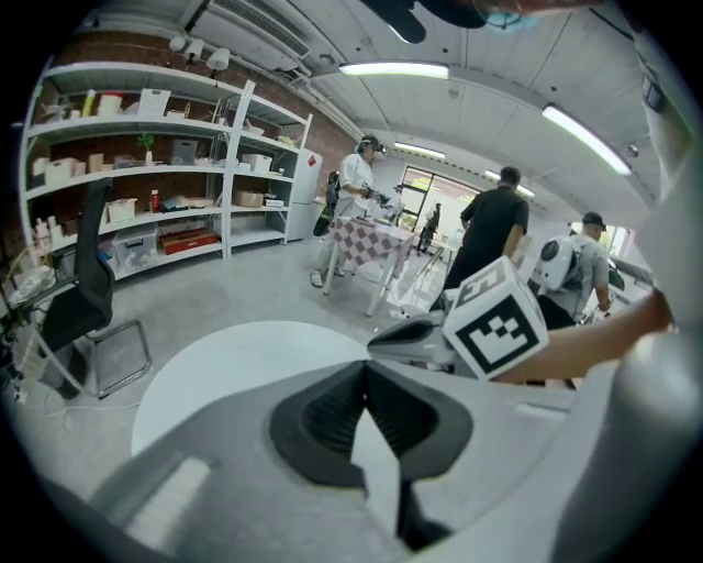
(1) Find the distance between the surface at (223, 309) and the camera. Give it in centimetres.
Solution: The surface at (223, 309) sits about 108 centimetres away.
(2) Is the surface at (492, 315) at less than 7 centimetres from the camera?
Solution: nope
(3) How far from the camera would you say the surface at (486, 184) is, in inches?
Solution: Maybe 143 inches.
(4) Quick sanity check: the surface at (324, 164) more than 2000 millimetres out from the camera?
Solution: yep
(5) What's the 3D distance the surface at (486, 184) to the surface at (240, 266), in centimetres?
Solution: Best guess: 595 centimetres.
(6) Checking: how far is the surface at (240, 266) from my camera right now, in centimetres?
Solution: I'd estimate 162 centimetres.
